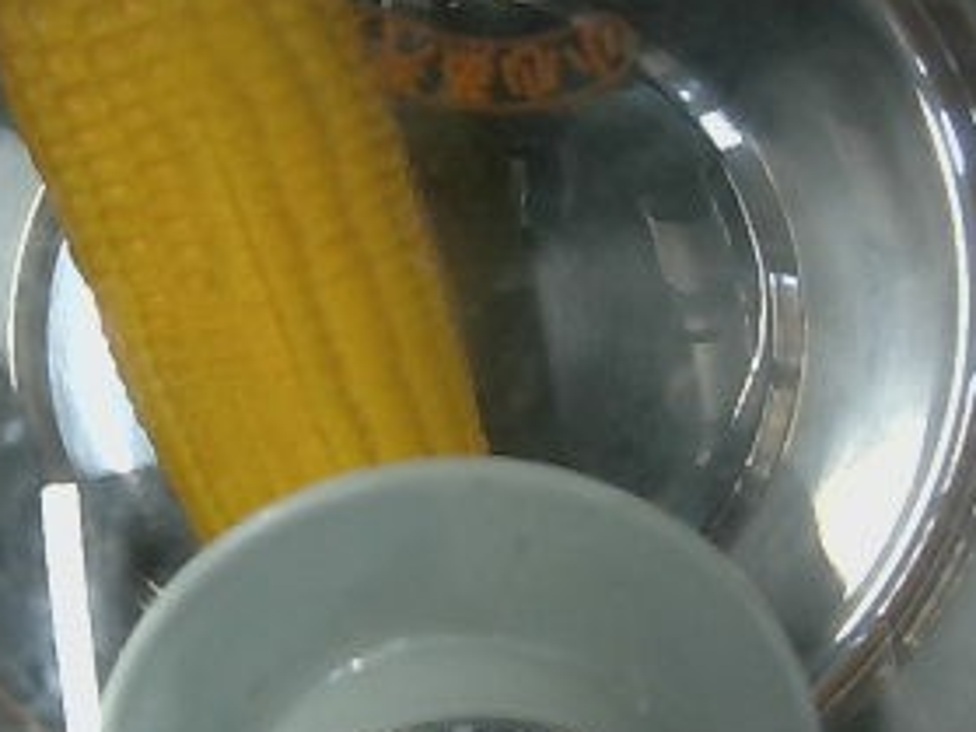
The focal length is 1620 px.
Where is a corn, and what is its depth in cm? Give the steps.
Location: (204, 124)
Endpoints: (72, 240), (394, 122)
Span in the image = sqrt((394 - 72)**2 + (240 - 122)**2) = 343 px
Real span ~ 4.8 cm
Distance = focal length * real span / span in the image = 1620 * 4.8 / 343 = 22.7 cm
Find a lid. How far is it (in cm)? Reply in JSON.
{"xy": [921, 152], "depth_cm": 24.9}
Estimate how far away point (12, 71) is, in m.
0.219
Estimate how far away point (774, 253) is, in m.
0.274
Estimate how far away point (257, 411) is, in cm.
22.6
